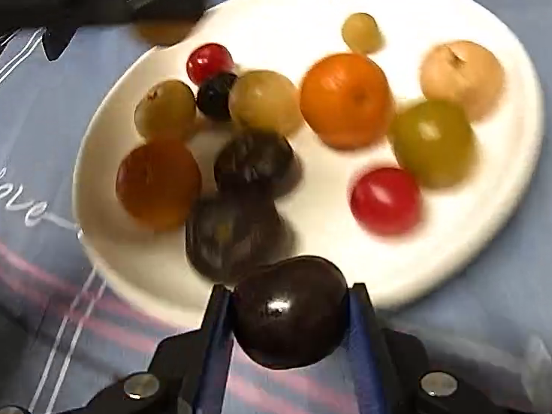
**Question:** Direction check: does moving the tan round fruit at pixel [463, 71] to the orange fruit at pixel [345, 102] mean going left or right in the image?
**Answer:** Left

**Question:** Assuming the white oval plate at pixel [283, 24] stays put, should the dark purple fruit at pixel [291, 306] be carried down or up in the picture to reach it?
**Answer:** Up

**Question:** Across the image, toward the dark purple fruit at pixel [291, 306], which way does the tan round fruit at pixel [463, 71] need to go? Left or right?
**Answer:** Left

